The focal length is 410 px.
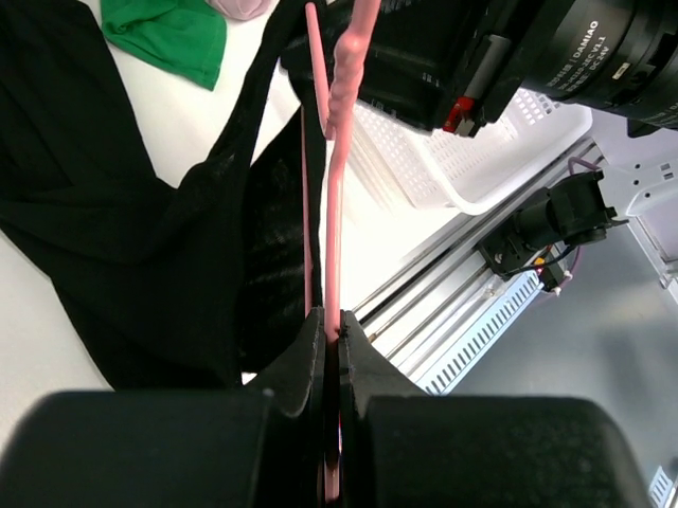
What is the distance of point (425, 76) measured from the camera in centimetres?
18.5

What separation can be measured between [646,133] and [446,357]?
1.189ft

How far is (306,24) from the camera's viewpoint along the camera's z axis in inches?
7.33

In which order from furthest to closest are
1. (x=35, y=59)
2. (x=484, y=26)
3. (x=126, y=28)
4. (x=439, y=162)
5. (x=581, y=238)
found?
(x=439, y=162)
(x=581, y=238)
(x=126, y=28)
(x=35, y=59)
(x=484, y=26)

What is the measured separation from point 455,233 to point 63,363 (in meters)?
0.479

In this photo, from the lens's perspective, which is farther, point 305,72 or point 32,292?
point 32,292

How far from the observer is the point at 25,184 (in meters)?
0.356

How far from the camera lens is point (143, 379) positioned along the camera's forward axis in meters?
0.359

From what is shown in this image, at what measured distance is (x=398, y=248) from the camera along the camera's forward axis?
53.3cm

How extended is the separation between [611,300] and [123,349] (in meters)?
0.728

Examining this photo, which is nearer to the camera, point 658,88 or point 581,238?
point 658,88

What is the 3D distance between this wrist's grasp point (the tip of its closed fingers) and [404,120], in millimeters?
107

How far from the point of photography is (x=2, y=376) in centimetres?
33.4

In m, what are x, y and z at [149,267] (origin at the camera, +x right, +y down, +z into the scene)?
(-0.167, 0.008, 0.359)

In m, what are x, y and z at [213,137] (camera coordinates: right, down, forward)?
(-0.143, -0.136, 0.461)

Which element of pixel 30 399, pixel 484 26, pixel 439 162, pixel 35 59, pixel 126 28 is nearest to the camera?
pixel 484 26

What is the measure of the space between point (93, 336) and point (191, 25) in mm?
346

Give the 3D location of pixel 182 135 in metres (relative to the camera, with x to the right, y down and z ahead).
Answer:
(-0.171, -0.132, 0.446)

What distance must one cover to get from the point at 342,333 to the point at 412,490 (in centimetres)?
8.1

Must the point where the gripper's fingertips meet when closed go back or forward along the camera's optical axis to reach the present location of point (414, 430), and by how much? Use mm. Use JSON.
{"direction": "back", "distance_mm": 118}

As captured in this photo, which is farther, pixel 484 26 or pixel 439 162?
pixel 439 162

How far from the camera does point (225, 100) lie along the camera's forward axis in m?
0.478

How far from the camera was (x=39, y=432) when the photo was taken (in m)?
0.032

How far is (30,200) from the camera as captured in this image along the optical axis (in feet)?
1.152

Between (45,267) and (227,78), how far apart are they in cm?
28.4

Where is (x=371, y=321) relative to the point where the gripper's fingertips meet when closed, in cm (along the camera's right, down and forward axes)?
(3.8, 5.6, 34.1)

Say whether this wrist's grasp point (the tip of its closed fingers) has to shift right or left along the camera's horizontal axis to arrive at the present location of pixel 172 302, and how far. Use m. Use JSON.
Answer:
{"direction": "left", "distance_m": 0.142}
